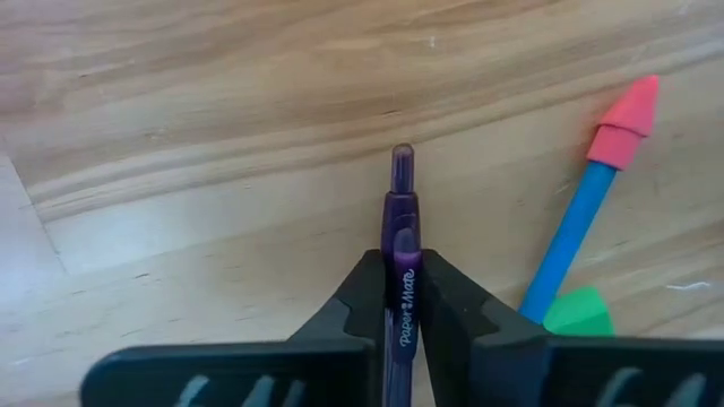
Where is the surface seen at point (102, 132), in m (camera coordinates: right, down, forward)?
(-0.074, -0.020, 0.100)

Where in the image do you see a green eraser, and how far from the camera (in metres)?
(583, 311), 0.113 metres

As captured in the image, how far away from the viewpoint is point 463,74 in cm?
9.9

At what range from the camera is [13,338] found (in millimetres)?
113

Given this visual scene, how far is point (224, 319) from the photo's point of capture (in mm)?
113

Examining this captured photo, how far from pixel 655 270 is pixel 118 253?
0.536 feet

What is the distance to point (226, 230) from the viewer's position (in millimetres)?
107

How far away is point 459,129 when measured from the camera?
0.102 metres

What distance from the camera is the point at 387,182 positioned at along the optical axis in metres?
0.105

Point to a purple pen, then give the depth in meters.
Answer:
(402,242), 0.095 meters

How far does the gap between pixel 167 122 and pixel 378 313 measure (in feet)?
0.255

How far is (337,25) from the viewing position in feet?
0.313

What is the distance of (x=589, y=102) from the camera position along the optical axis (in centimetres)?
10.1

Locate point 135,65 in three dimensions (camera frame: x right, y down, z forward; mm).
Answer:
(-62, -37, 97)

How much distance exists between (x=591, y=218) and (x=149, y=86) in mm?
127

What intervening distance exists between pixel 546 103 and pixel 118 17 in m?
0.116
